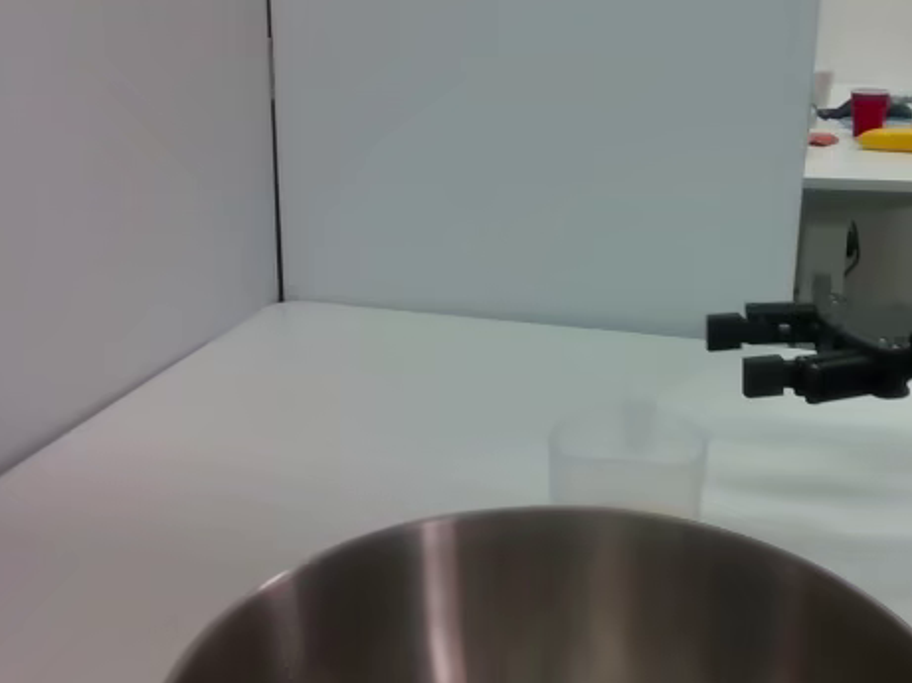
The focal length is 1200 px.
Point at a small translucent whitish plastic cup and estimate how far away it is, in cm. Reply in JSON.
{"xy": [630, 456], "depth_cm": 55.2}
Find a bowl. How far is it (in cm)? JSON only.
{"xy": [543, 630], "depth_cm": 40.6}
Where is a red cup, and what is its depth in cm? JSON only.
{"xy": [873, 101], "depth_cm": 216.8}
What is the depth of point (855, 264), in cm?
216.4
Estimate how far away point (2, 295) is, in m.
0.626
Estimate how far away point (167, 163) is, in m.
0.763
